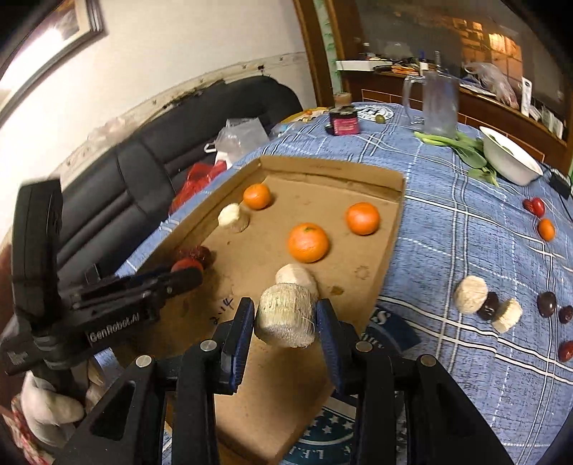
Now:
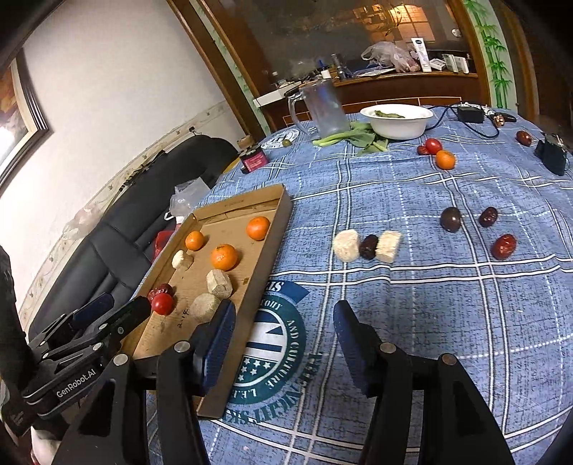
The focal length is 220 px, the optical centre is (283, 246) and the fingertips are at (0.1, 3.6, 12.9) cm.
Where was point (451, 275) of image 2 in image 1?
[533, 364]
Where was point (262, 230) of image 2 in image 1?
[372, 224]
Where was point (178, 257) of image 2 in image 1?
[231, 214]
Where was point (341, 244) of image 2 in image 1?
[471, 294]
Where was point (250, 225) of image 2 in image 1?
[355, 210]
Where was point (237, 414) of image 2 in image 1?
out of view
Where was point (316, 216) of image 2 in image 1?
[431, 232]
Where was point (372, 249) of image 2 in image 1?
[494, 312]
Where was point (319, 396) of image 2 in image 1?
out of view
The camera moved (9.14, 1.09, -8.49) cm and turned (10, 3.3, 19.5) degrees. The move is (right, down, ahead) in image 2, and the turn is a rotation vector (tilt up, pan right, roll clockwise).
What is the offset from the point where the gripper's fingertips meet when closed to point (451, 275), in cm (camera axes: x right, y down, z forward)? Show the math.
Same point in image 1: (533, 364)
Lens distortion: too large to triangulate
Depth by eye: about 15.3 cm
Right of the camera: about 15.1 cm
Down from the camera: about 2.5 cm
Offset = (right, down, depth) - fingertips = (15.1, 2.5, 15.3) - (0.1, 3.6, 12.9) = (15.0, -1.1, 2.4) cm
Is that point where the fingertips would close? no
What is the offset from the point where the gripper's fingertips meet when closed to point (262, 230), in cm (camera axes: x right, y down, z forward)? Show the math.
Same point in image 1: (372, 224)
Lens distortion: small
Corrected for the turn = (372, 224) rotated by (-10, -3.3, -19.5) degrees = (351, 236)
Parallax in x = 351 - 262 = 89 px
Pixels from centre = 351 - 283 = 68 px
Depth = (focal length * move right - pixels from centre * move ahead) / parallax = (220 * 9.14 - 68 * (-8.49)) / 89 = (2010.8 - (-577.32)) / 89 = 2588.12 / 89 = 29.1 cm
Right of the camera = (x - centre x) * depth / focal length = (262 - 283) * 29.1 / 220 = -2.8 cm
Down from the camera = (y - centre y) * depth / focal length = (230 - 246) * 29.1 / 220 = -2.1 cm
Offset = (right, down, depth) - fingertips = (-2.8, -2.1, 29.1) - (0.1, 3.6, 12.9) = (-2.9, -5.7, 16.2) cm
Is that point where the fingertips would close? no
